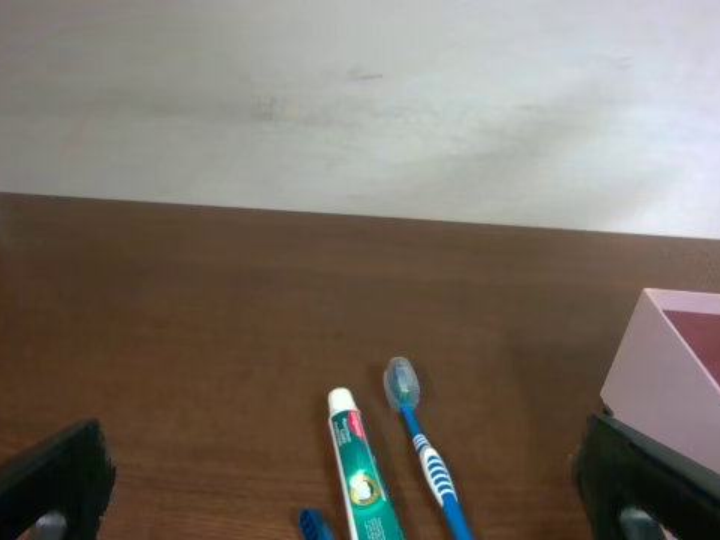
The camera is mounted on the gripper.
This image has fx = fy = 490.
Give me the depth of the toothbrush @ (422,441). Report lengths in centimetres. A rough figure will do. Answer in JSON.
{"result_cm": 30}

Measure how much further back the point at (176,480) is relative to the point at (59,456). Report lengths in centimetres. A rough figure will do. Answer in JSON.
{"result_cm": 20}

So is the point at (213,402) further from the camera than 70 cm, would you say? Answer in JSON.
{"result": false}

